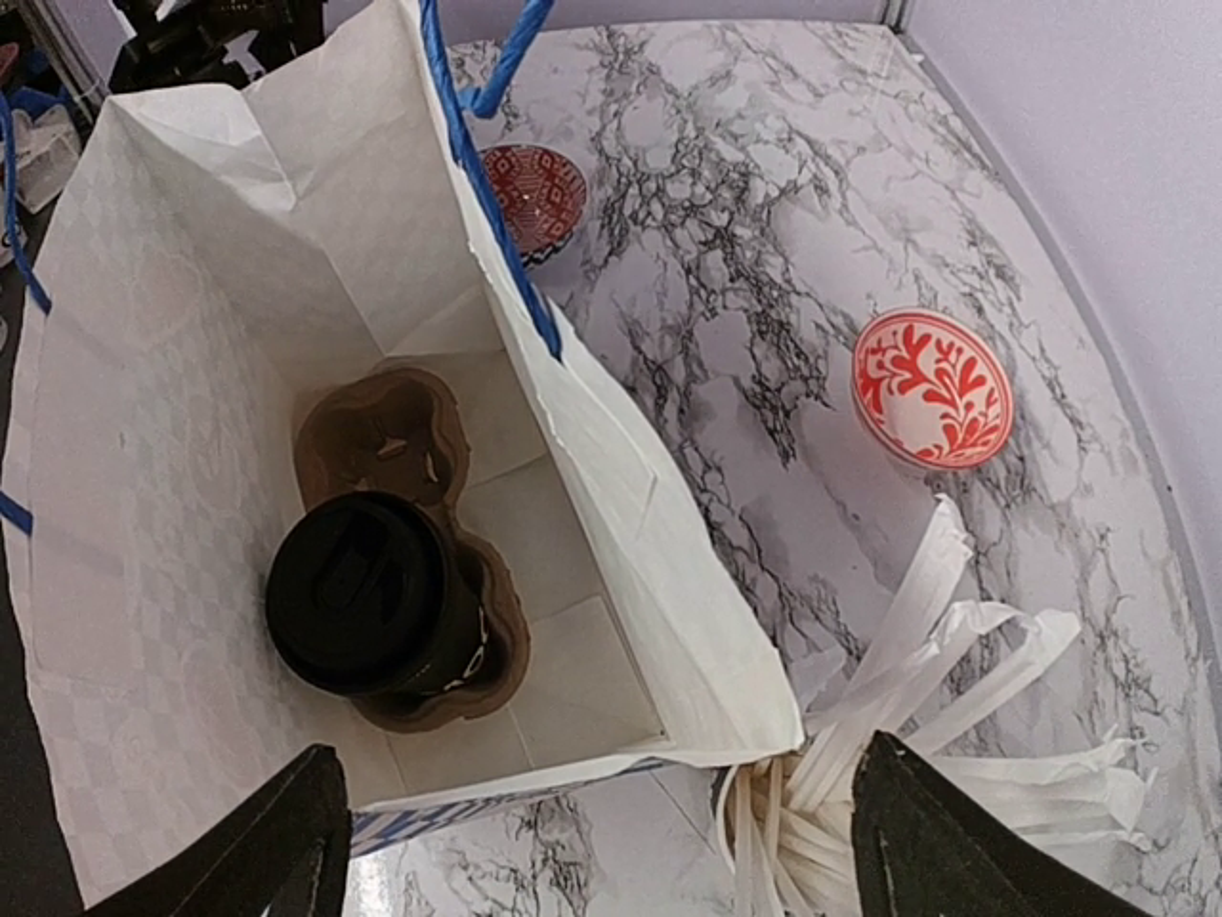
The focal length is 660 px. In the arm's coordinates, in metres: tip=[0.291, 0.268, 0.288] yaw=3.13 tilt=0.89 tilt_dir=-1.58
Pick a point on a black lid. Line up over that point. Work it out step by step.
Black lid: at (358, 572)
Spot straight below the gripper: (601, 755)
Offset right in the image ≈ -0.097 m
Offset up in the image ≈ 0.072 m
Image right, in the arm's axes = (cos(yaw), sin(yaw)) = (cos(3.13), sin(3.13)) = (-1.000, 0.012)
Image up, in the arm's axes = (-sin(yaw), cos(yaw)) = (-0.012, -1.000)
Move = offset right × image right + offset up × image up = -0.097 × (-1.000, 0.012) + 0.072 × (-0.012, -1.000) = (0.096, -0.073) m
New position = tip + move = (0.291, 0.268) + (0.096, -0.073) = (0.387, 0.195) m
Distance to move = √(0.096² + (-0.073)²) = 0.121 m
Lined up before the move (within 0.02 m)? 0.121 ≥ 0.02, so no
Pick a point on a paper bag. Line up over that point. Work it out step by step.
Paper bag: at (287, 234)
Spot straight below the gripper: (601, 755)
Offset right in the image ≈ -0.135 m
Offset up in the image ≈ 0.206 m
Image right, in the arm's axes = (cos(yaw), sin(yaw)) = (cos(3.13), sin(3.13)) = (-1.000, 0.012)
Image up, in the arm's axes = (-sin(yaw), cos(yaw)) = (-0.012, -1.000)
Move = offset right × image right + offset up × image up = -0.135 × (-1.000, 0.012) + 0.206 × (-0.012, -1.000) = (0.133, -0.208) m
New position = tip + move = (0.291, 0.268) + (0.133, -0.208) = (0.424, 0.060) m
Distance to move = √(0.133² + (-0.208)²) = 0.247 m
Lined up before the move (within 0.02 m)? 0.247 ≥ 0.02, so no
